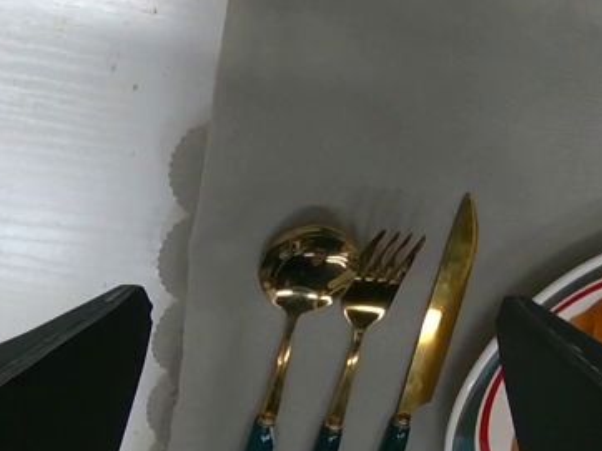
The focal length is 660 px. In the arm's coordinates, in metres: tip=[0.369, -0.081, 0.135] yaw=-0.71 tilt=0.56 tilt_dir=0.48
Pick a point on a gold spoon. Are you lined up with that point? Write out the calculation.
Gold spoon: pixel (310, 263)
Where the gripper would land: (269, 178)
Error right in the image ≈ 0.014 m
Error up in the image ≈ -0.034 m
Image right, in the arm's axes = (cos(yaw), sin(yaw)) = (cos(-0.71), sin(-0.71)) = (0.758, -0.652)
Image up, in the arm's axes = (-sin(yaw), cos(yaw)) = (0.652, 0.758)
Move = error right · image right + error up · image up = 0.014 · (0.758, -0.652) + (-0.034) · (0.652, 0.758) = (-0.012, -0.035) m
Goal = tip + move = (0.369, -0.081) + (-0.012, -0.035) = (0.357, -0.116) m
Distance to move = √((-0.012)² + (-0.035)²) = 0.037 m
Lined up (within 0.02 m)? 0.037 ≥ 0.02, so no
